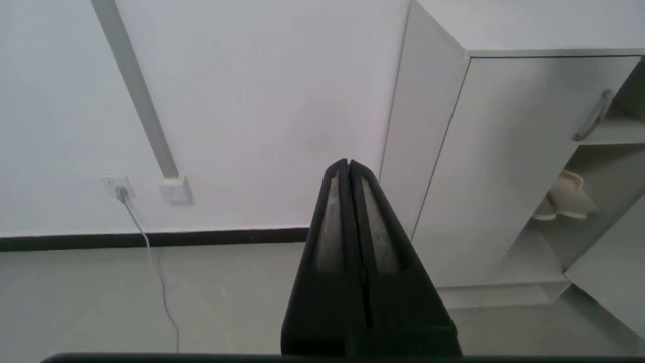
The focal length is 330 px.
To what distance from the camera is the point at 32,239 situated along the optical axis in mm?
1079

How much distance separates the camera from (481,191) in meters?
0.607

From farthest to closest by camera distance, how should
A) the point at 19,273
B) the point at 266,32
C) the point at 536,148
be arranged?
the point at 19,273 → the point at 266,32 → the point at 536,148

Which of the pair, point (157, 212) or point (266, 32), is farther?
point (157, 212)

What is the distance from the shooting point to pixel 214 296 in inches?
39.80

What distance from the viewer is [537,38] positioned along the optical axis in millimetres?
441

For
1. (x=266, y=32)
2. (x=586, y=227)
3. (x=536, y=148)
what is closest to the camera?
(x=536, y=148)

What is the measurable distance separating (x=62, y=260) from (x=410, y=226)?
1.122 m

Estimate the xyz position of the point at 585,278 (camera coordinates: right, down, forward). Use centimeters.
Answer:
(69.1, 24.6, 86.3)

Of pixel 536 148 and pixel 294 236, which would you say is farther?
pixel 294 236

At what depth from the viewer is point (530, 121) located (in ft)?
1.644

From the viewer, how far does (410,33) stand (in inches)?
25.14

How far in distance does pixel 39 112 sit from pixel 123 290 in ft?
1.838

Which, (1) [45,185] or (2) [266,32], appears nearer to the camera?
(2) [266,32]

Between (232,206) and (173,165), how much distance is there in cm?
21.1

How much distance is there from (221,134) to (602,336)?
1.214 m

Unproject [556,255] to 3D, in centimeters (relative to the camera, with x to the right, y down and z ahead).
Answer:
(68.5, 20.5, 95.8)

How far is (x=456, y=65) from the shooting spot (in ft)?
1.509

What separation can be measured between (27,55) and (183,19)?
0.340 m

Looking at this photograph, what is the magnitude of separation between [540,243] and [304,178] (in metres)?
0.736

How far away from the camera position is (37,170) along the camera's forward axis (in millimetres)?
886

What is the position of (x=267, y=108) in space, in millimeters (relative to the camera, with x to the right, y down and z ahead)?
(-127, -181, 784)

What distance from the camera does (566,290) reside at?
1.057 m
